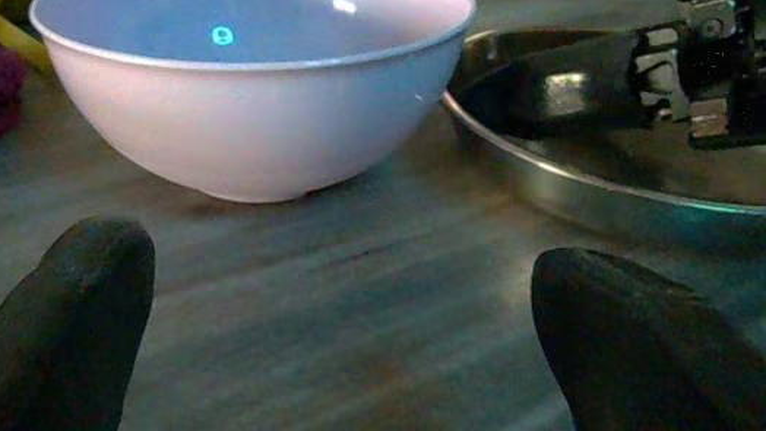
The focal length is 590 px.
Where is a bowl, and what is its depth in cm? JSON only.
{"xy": [249, 69], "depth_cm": 13.1}
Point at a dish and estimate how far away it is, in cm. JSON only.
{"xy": [591, 183], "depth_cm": 17.1}
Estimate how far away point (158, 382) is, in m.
0.137
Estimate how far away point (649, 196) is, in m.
0.162
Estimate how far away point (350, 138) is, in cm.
15.5
